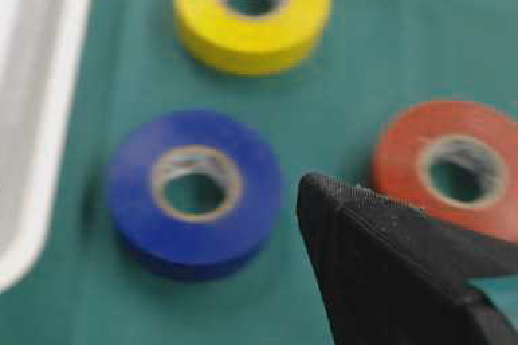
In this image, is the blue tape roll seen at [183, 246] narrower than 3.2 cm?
No

